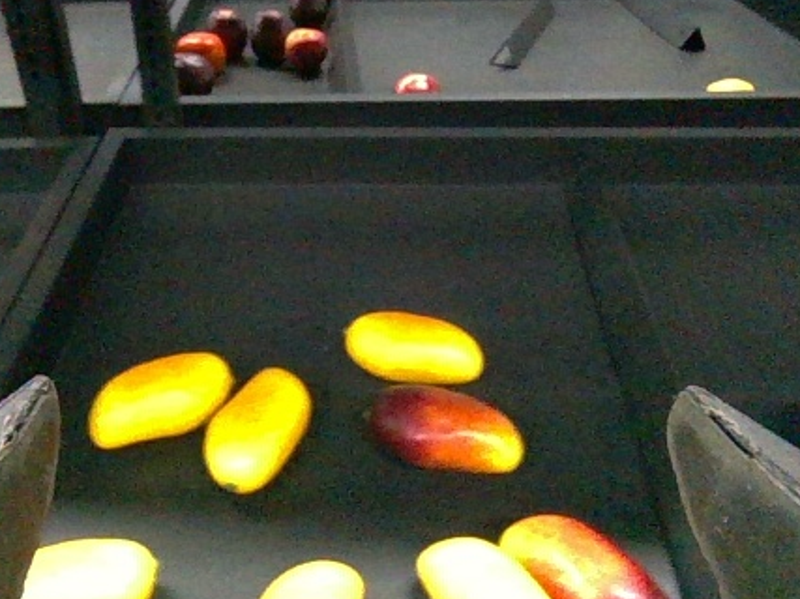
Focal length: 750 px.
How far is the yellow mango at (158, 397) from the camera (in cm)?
59.6
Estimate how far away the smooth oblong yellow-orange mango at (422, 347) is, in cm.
65.5
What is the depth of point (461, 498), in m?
0.545
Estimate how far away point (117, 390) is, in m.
0.597
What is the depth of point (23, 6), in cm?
81.8
